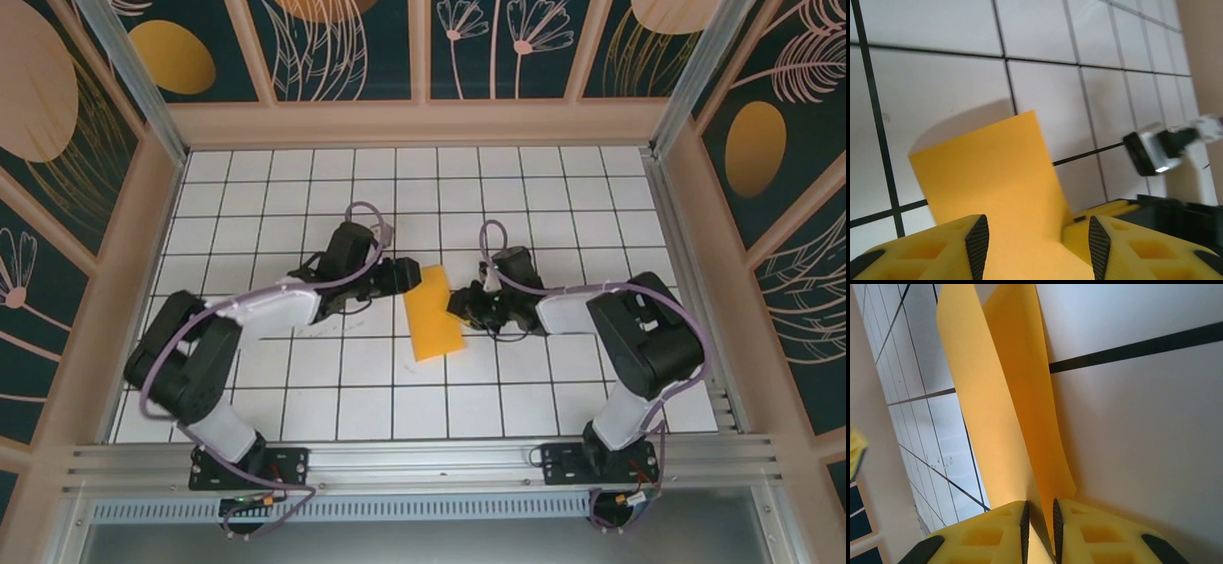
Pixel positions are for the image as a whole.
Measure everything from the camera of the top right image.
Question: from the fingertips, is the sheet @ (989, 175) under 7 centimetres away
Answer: No

